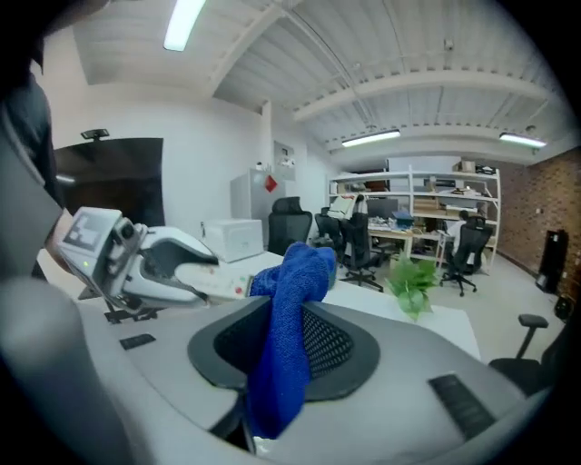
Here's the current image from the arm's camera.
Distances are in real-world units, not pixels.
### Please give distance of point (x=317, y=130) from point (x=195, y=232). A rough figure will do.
About 10 feet

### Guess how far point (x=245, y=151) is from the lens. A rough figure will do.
About 6 feet

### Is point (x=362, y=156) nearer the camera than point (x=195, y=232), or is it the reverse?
Point (x=195, y=232)

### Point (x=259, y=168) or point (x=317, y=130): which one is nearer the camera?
Point (x=259, y=168)

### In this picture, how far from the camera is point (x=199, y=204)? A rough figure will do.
About 5 feet

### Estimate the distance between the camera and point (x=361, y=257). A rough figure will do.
About 5 feet

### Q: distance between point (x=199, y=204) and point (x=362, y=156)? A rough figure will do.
About 13 feet

